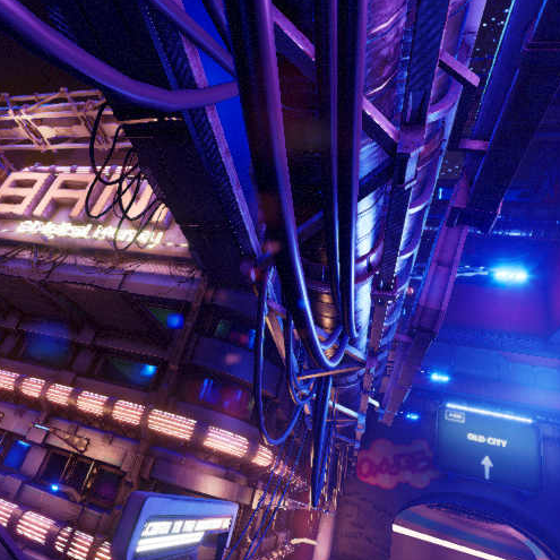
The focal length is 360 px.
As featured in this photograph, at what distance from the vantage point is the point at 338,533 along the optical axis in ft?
93.8

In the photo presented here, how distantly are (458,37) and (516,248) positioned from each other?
56038 mm

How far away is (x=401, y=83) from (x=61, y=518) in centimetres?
1703

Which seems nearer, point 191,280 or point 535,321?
point 191,280

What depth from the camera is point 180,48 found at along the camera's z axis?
3087mm

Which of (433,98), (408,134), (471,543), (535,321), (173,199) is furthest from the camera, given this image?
(471,543)

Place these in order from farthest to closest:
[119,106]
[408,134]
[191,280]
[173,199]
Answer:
[191,280]
[173,199]
[119,106]
[408,134]

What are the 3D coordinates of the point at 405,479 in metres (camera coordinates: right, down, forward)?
(10.49, 16.91, 30.24)

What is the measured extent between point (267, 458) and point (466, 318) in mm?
41208

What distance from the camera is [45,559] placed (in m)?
11.8

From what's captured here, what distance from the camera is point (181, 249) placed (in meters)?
17.6

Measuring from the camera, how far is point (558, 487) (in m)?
28.7

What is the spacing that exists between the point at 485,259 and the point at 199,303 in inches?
1716

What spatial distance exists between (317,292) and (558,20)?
4.18 meters

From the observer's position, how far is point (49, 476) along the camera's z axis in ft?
46.1

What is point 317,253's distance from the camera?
526 cm

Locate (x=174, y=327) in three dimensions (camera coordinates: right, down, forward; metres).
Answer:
(-5.03, 2.29, 16.60)

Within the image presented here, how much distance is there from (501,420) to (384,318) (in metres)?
32.4

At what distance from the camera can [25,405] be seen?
50.4 feet

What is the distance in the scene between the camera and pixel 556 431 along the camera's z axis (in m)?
30.6

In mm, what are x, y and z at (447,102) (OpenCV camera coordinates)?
(2446, -2600, 5886)

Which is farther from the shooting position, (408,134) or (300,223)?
(300,223)
